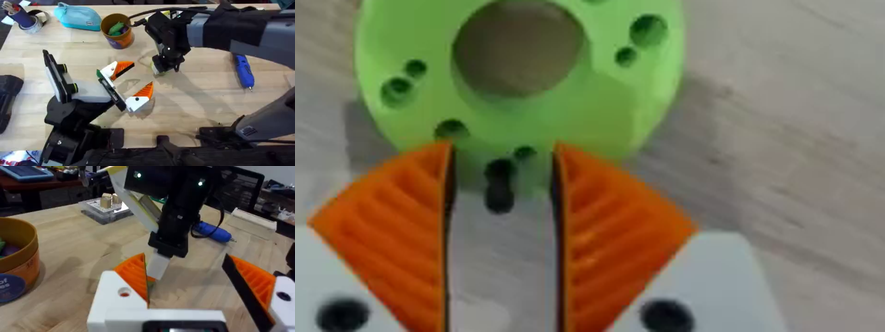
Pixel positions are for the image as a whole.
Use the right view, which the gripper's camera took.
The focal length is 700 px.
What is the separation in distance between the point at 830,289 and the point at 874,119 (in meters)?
0.066

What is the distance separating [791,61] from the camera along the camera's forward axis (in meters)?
0.219

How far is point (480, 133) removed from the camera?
207 mm

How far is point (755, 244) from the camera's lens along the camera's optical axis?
252 millimetres

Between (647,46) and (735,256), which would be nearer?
(735,256)

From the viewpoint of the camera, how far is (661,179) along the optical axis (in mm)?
234

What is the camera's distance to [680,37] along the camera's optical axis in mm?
207

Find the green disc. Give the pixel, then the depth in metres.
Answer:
(520,46), 0.205 metres

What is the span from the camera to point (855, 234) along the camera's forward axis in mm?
256

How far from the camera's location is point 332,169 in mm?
215

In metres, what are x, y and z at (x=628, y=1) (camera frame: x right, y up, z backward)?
(0.010, 0.047, -0.200)

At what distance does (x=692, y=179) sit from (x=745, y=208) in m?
0.022

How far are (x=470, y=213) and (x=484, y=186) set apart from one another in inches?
0.84

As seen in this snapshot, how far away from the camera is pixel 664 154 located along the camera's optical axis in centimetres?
22.9

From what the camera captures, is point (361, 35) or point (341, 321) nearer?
point (341, 321)

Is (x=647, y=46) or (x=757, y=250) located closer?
(x=647, y=46)

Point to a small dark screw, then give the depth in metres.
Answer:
[499,183], 0.211 metres

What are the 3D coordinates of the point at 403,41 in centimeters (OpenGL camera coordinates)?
(-5.3, 3.6, -19.4)

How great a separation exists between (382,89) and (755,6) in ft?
0.363
